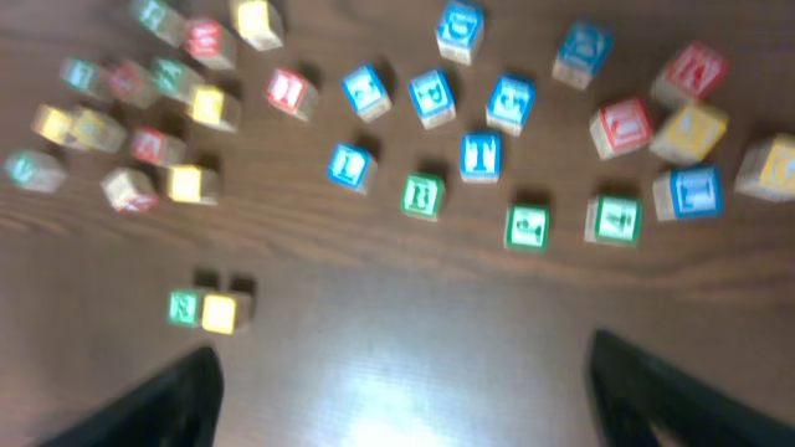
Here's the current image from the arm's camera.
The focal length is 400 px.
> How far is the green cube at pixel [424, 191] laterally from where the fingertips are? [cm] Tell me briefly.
I'd say 2.3 cm to the right.
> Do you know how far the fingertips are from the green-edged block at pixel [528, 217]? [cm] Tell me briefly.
I'd put it at 24.0 cm.
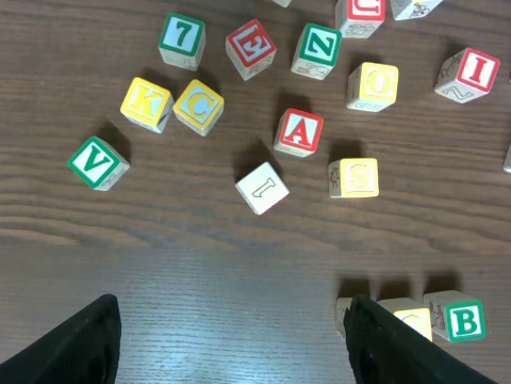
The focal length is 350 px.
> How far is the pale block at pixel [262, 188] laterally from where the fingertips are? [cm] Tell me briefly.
I'd say 2.5 cm to the right.
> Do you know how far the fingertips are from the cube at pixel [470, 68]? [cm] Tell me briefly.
I'd put it at 29.4 cm.
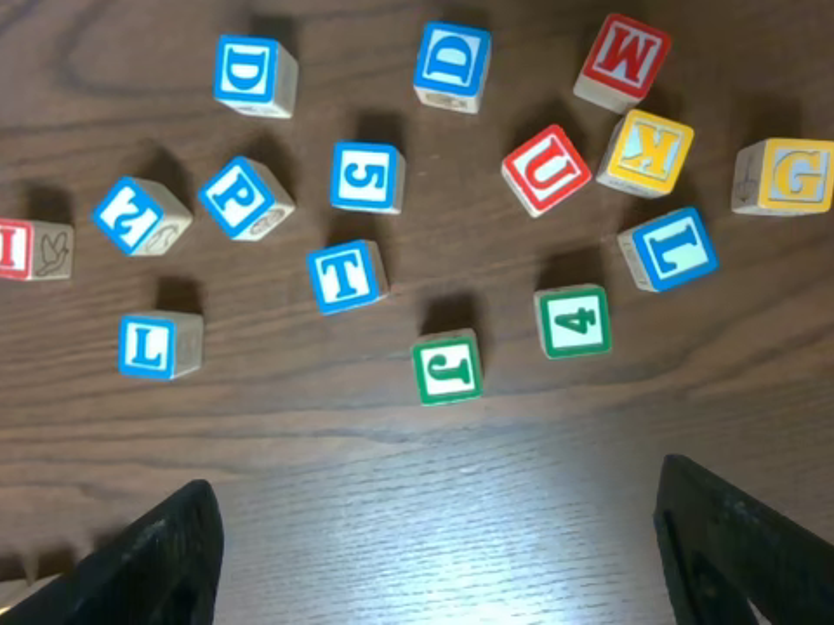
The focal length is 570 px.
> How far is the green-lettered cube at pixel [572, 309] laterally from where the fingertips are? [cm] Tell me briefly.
I'd say 6.8 cm to the right.
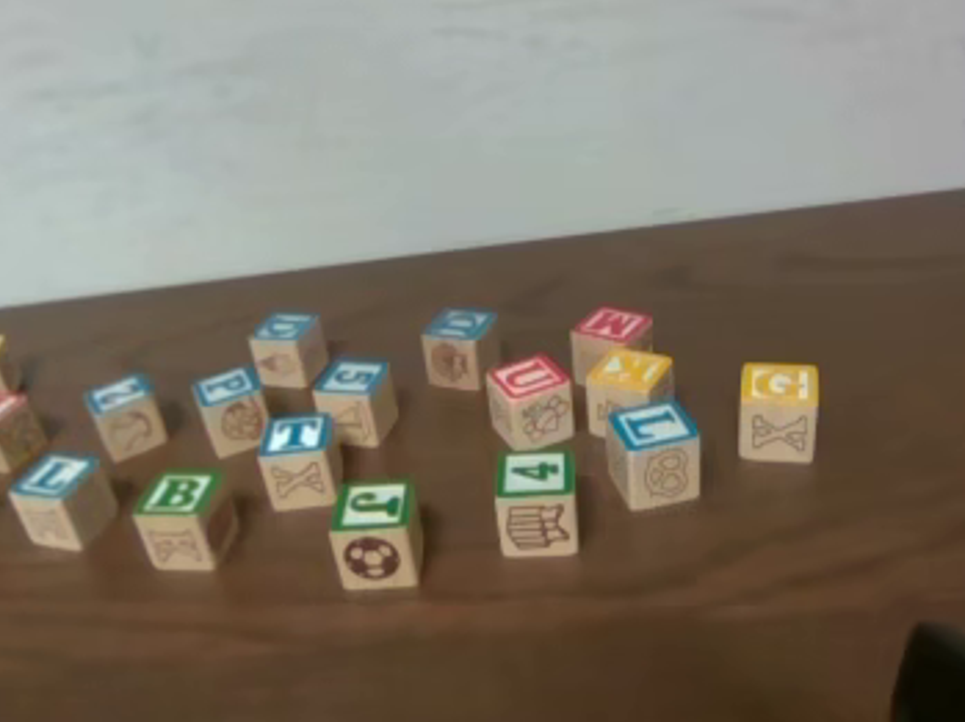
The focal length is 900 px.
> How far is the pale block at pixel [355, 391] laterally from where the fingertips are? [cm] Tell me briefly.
I'd say 3.3 cm to the left.
